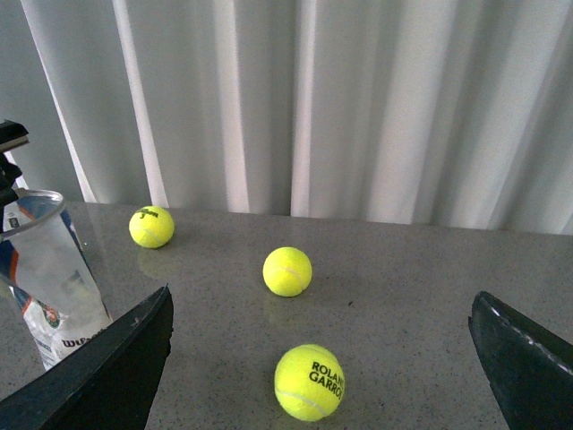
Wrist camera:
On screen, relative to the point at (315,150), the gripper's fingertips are lower.
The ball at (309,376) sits 9.5 inches from the gripper's fingertips.
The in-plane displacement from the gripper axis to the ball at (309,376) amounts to 0.4 inches right and 8.1 inches down.
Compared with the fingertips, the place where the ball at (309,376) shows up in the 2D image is lower.
